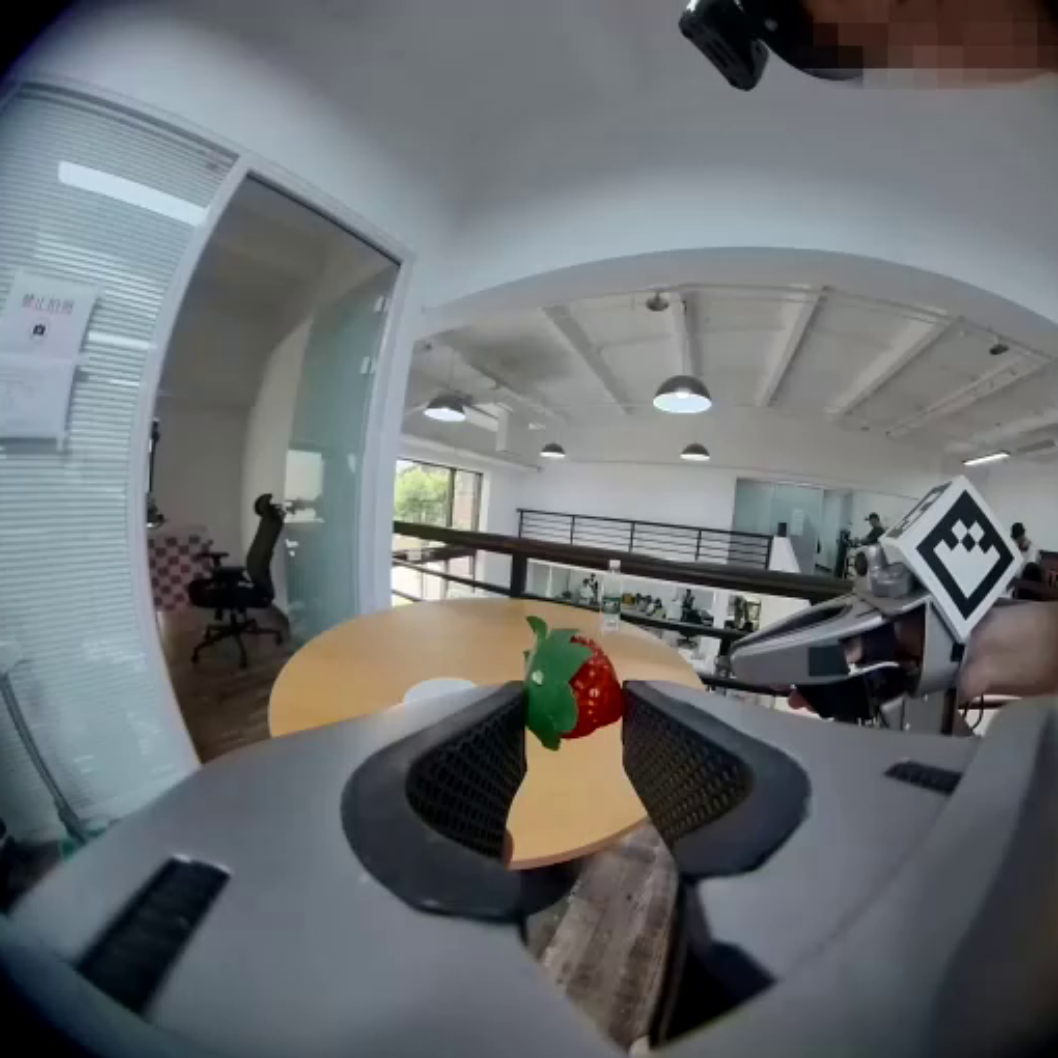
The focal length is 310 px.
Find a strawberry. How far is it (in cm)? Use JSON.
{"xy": [573, 691], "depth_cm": 10.1}
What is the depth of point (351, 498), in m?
1.296
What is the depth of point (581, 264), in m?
1.057
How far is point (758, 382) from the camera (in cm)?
465.9
